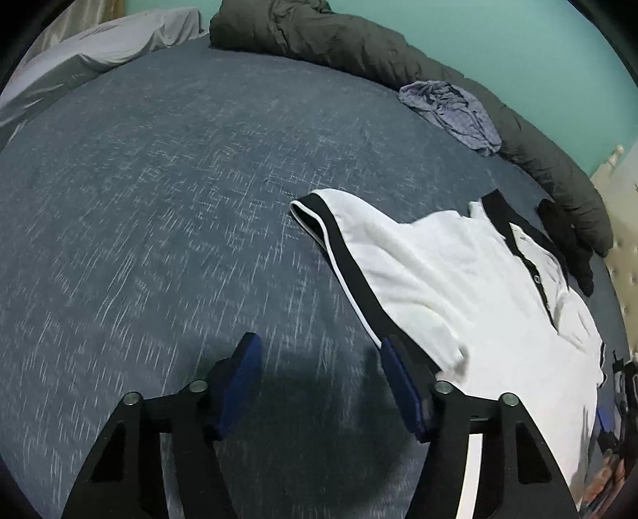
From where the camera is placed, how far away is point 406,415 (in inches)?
2.91

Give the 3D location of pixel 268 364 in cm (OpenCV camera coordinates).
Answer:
(-2.7, 5.0, 12.3)

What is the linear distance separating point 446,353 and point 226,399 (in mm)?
117

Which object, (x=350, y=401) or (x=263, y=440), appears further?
(x=350, y=401)

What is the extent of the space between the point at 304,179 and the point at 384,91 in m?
0.466

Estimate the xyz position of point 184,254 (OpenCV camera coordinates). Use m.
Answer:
(-0.085, -0.011, 0.140)

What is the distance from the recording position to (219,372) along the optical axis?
0.265ft

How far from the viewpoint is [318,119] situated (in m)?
0.282

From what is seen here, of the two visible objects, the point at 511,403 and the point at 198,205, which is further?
the point at 198,205

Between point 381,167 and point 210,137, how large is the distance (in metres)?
0.188

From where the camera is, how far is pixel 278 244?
16.3cm

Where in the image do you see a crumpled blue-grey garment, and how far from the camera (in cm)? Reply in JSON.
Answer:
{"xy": [450, 107], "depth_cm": 45.0}

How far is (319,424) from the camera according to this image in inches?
4.43

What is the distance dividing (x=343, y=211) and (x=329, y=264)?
3.8 cm

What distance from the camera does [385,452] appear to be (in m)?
0.113

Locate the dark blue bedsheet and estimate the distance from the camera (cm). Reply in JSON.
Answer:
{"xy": [159, 239], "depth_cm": 13.9}

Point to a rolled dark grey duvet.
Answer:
[398, 52]

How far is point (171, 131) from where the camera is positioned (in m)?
0.201

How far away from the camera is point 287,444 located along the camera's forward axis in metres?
0.103

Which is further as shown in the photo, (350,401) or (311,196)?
(311,196)
